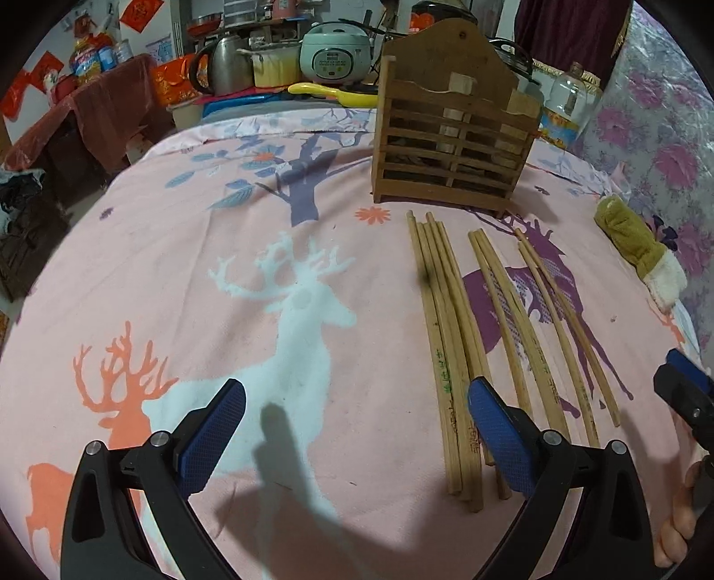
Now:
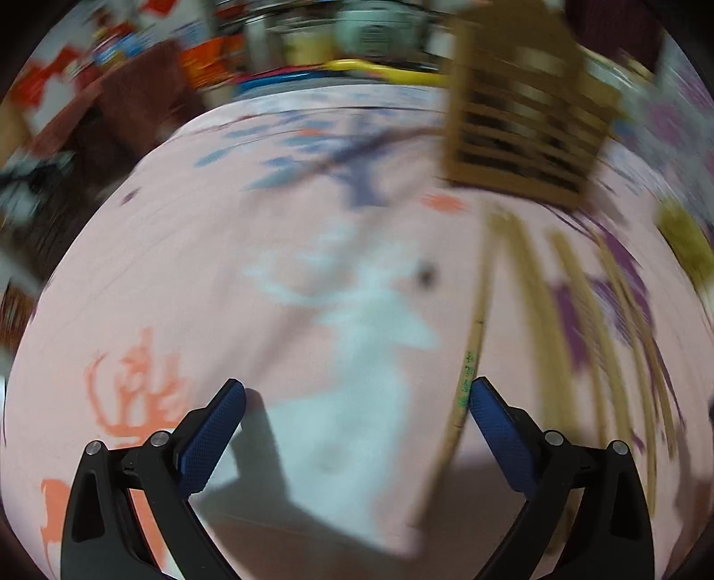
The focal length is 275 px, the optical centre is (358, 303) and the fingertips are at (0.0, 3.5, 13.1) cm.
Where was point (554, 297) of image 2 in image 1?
[471, 287]
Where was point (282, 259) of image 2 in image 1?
[238, 265]
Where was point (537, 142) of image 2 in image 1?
[461, 157]
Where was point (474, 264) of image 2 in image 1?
[398, 264]
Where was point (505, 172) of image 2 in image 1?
[431, 185]
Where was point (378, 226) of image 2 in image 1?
[316, 237]
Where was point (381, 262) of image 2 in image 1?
[319, 265]
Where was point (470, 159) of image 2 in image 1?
[395, 175]
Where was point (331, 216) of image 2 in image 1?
[278, 229]
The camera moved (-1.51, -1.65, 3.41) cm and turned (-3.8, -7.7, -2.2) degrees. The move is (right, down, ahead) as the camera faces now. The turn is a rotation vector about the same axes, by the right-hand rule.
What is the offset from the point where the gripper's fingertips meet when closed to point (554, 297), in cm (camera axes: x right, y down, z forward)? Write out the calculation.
In image 1: (471, 287)
Lens distortion: too large to triangulate
Estimated depth ≈ 13.7 cm
Right of the camera ≈ 12.0 cm
Down from the camera ≈ -0.4 cm
From the fingertips = (right, down, depth) − fingertips = (12.0, -0.4, 13.7) − (0.0, 3.5, 13.1) = (12.0, -3.9, 0.6) cm
Between the fingers? no
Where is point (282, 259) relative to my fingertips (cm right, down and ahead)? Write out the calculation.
In image 1: (238, 265)
Lens distortion: too large to triangulate
Estimated depth ≈ 15.0 cm
Right of the camera ≈ -4.3 cm
Down from the camera ≈ -2.5 cm
From the fingertips = (right, down, depth) − fingertips = (-4.3, -2.5, 15.0) − (0.0, 3.5, 13.1) = (-4.3, -6.0, 1.9) cm
Between the fingers? no
